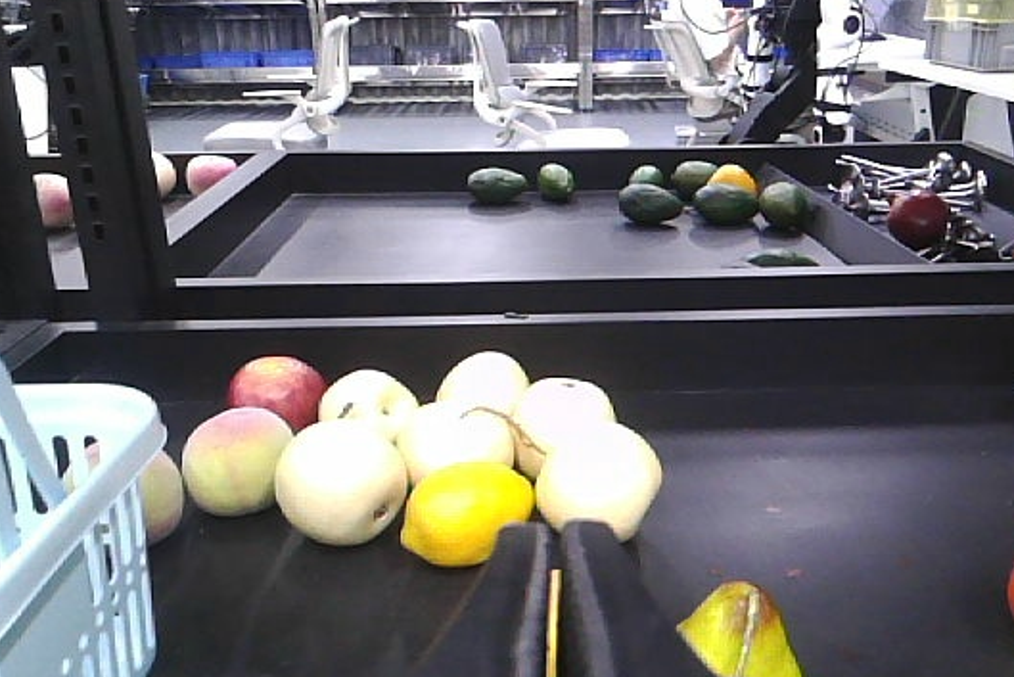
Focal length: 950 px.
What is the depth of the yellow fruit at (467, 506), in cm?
61.1
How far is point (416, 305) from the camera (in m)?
0.950
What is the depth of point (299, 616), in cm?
57.6
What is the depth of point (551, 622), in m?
0.104
